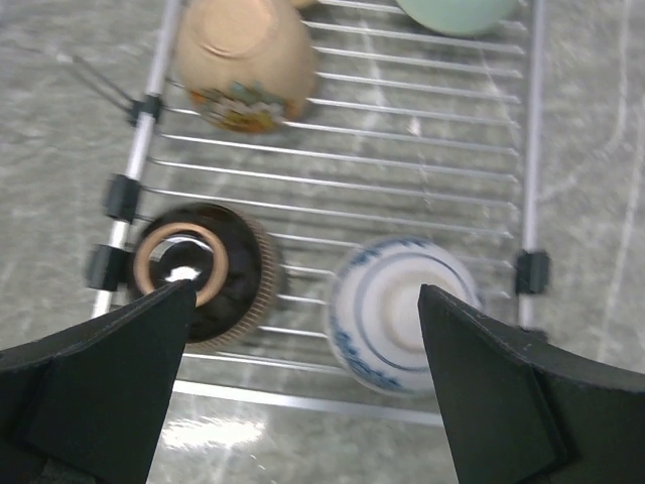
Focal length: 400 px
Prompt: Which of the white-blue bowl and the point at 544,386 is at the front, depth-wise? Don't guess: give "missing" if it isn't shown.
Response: point at 544,386

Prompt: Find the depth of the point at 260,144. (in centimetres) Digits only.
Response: 36.6

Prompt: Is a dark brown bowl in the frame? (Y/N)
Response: Y

